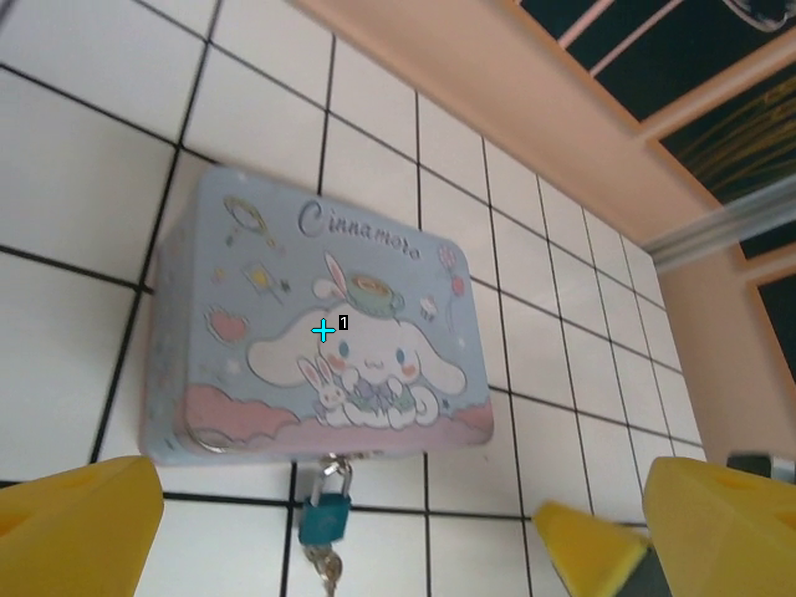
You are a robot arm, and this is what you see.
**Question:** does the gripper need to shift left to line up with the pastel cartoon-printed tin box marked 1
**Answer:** yes

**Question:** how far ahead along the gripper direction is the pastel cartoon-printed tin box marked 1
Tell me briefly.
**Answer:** About 13.1 centimeters.

